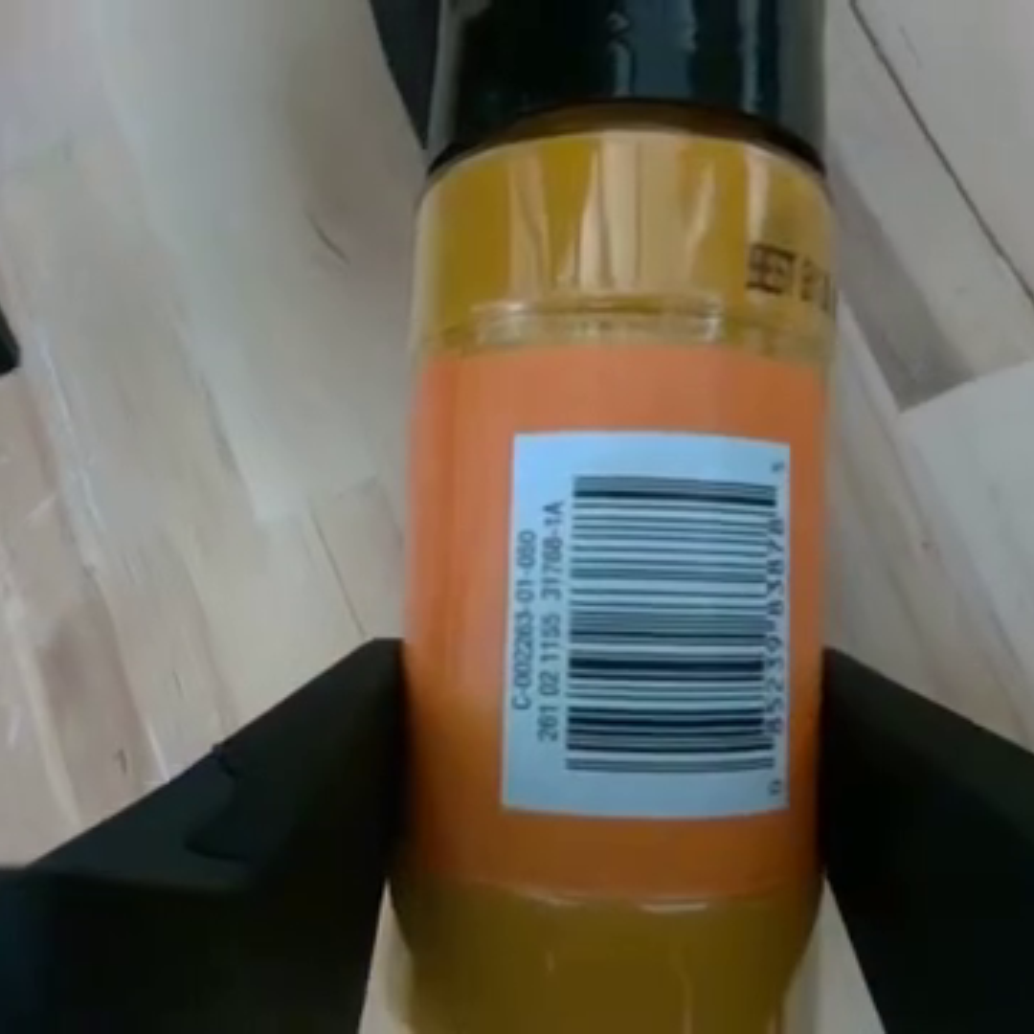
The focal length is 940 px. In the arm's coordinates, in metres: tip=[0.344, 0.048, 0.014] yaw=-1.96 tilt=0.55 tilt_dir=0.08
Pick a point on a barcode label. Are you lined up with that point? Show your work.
Barcode label: pixel (644, 624)
Spot straight below the gripper: (608, 681)
Offset right in the image ≈ 0.008 m
Offset up in the image ≈ 0.007 m
Image right, in the arm's axes = (cos(yaw), sin(yaw)) = (cos(-1.96), sin(-1.96)) = (-0.379, -0.925)
Image up, in the arm's axes = (-sin(yaw), cos(yaw)) = (0.925, -0.379)
Move = offset right × image right + offset up × image up = 0.008 × (-0.379, -0.925) + 0.007 × (0.925, -0.379) = (0.003, -0.010) m
New position = tip + move = (0.344, 0.048) + (0.003, -0.010) = (0.347, 0.038) m
Distance to move = √(0.003² + (-0.010)²) = 0.010 m
Lined up (within 0.02 m)? 0.010 < 0.02, so yes
